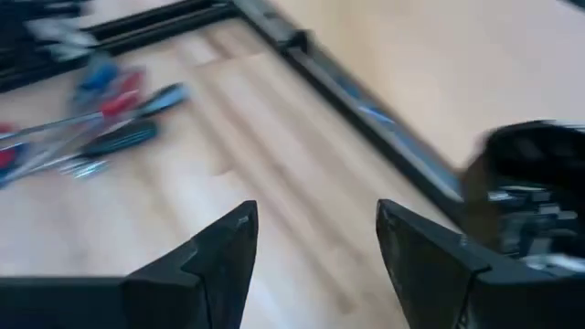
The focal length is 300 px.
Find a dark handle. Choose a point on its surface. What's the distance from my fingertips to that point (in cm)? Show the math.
Where the fingertips would meet: pixel (320, 213), depth ≈ 10.9 cm
Dark handle: pixel (139, 132), depth ≈ 42.1 cm
Ahead = object depth - fingertip depth = 42.1 - 10.9 = 31.2 cm
Right of the fingertips ≈ -22.7 cm
Down from the fingertips ≈ -6.2 cm
Total distance = √(ahead² + right² + down²) = √(31.2² + (-22.7)² + (-6.2)²) = 39.1 cm
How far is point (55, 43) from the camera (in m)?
0.48
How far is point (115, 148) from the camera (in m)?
0.42
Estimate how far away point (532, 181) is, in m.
0.18
